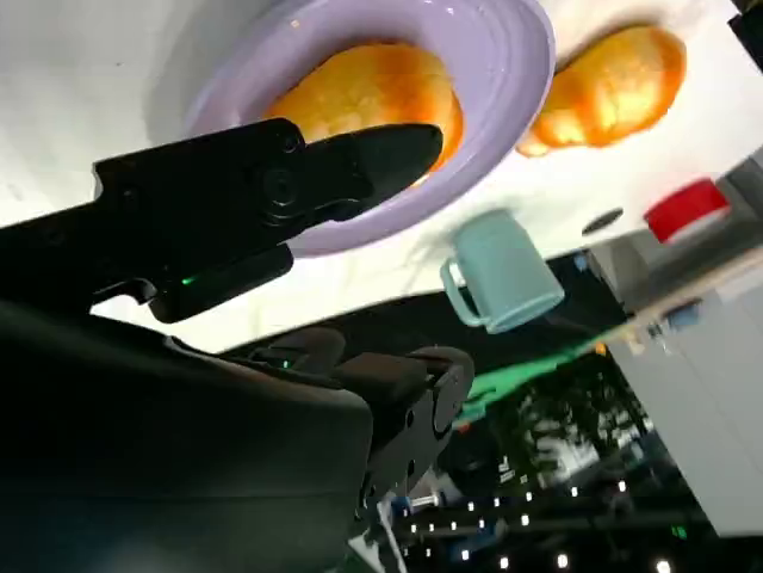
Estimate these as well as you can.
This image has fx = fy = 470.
The physical width of the mug comes out to 9.4 cm.
Of the two, the mug and the plate, the farther is the mug.
